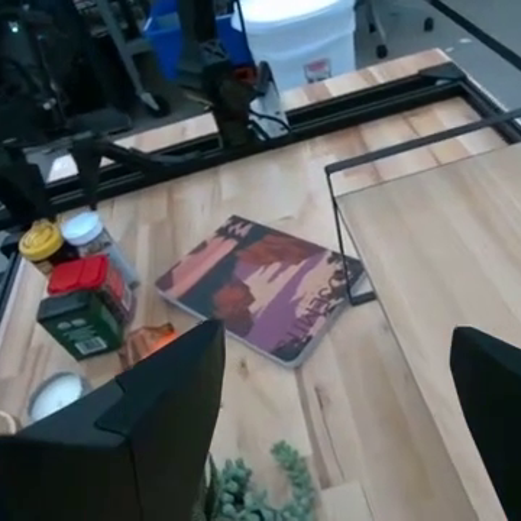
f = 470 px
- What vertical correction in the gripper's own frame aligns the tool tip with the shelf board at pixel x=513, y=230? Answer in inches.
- Down by 1.7 inches.
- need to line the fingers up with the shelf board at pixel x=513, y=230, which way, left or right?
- Right.
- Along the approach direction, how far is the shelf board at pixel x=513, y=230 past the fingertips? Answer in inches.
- 9.2 inches.
